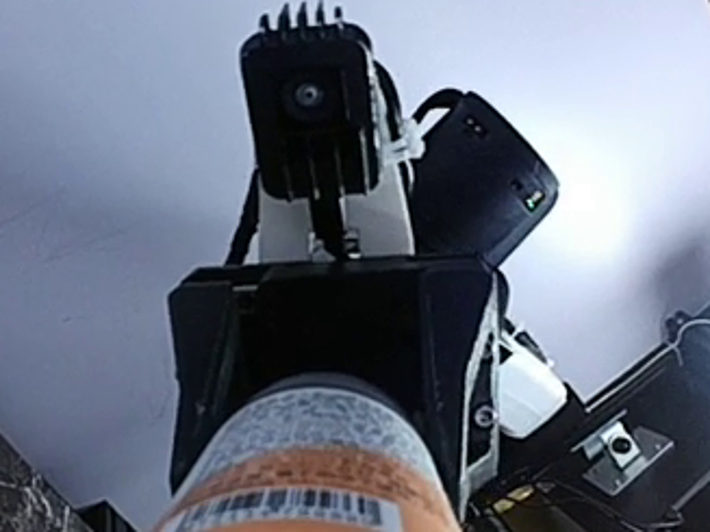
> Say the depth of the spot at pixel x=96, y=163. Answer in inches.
Estimated at 26.5 inches.
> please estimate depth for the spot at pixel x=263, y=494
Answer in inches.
Approximately 3.2 inches.
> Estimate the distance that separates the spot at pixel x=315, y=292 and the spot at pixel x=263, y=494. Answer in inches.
About 5.6 inches apart.
